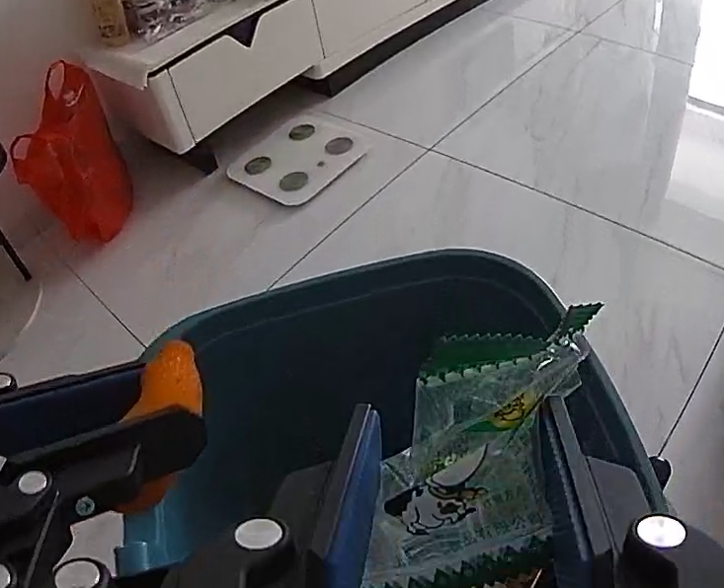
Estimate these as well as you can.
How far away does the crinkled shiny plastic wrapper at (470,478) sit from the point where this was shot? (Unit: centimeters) Approx. 11.0 cm.
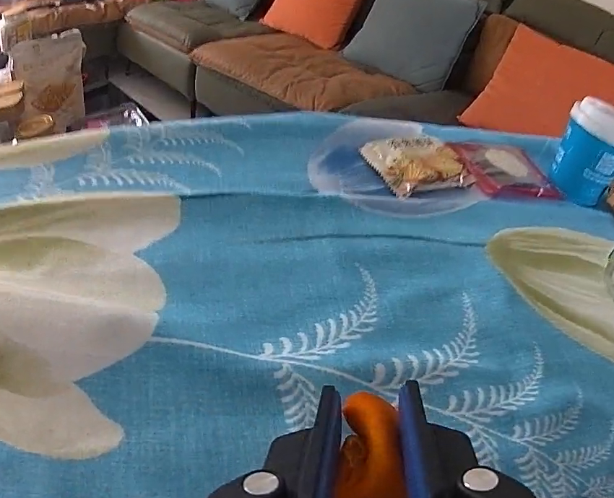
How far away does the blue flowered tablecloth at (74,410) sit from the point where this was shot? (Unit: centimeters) Approx. 13.4 cm.
